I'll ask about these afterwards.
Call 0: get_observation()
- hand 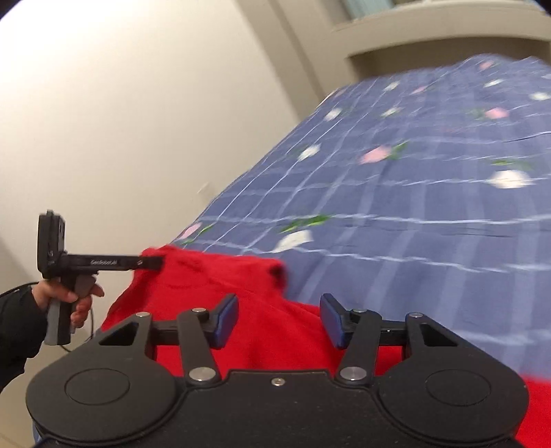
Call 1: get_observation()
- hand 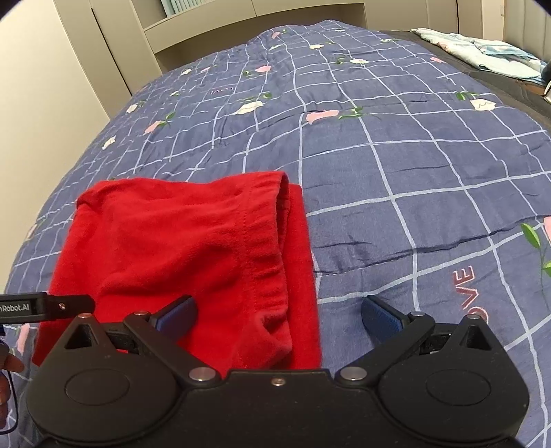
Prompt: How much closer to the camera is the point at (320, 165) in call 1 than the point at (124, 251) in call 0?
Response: 31.0 in

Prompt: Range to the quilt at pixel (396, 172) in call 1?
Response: 7.4 in

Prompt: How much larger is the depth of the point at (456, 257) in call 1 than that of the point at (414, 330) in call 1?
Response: 2.5 in

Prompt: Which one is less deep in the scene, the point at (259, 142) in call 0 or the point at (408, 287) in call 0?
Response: the point at (408, 287) in call 0

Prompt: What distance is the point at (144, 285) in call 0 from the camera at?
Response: 12.9 in

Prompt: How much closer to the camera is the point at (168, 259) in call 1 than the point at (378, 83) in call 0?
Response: 24.8 in

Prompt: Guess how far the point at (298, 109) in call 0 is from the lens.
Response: 67.3 in

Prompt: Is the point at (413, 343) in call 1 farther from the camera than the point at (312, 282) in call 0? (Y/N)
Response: N

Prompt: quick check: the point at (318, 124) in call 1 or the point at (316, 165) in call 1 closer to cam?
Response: the point at (316, 165) in call 1

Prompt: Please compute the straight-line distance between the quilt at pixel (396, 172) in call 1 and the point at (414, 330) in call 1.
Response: 5.9 in

